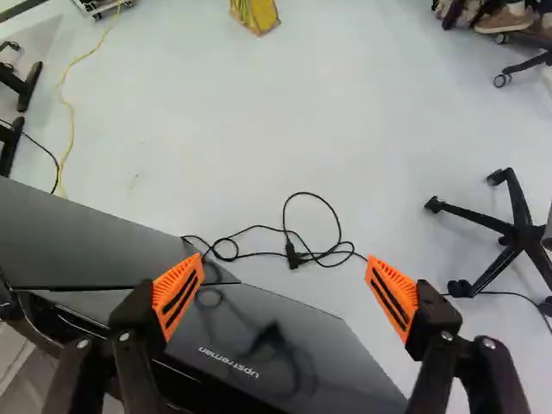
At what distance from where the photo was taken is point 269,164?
1149 millimetres

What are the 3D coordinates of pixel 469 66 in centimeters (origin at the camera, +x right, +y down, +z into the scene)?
(112.1, -90.0, 120.0)

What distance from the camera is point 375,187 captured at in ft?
3.418

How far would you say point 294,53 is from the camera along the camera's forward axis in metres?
1.384

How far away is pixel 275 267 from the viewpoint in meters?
0.977

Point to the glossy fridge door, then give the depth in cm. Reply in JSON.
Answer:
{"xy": [267, 345], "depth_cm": 28.3}

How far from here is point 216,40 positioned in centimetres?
152.8

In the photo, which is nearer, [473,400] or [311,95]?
[473,400]

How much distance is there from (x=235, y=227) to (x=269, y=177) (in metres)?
0.326

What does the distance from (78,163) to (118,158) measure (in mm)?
300

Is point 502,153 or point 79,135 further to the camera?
point 79,135

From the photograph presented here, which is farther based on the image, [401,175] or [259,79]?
[259,79]

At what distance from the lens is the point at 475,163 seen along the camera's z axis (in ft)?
3.353

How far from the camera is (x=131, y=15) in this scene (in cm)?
180.2

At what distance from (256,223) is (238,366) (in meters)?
0.859

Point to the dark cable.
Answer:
[335,253]

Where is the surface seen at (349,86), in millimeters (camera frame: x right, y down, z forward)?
(399, -784, 1246)

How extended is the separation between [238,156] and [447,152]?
3.660 ft

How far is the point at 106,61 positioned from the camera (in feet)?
5.318
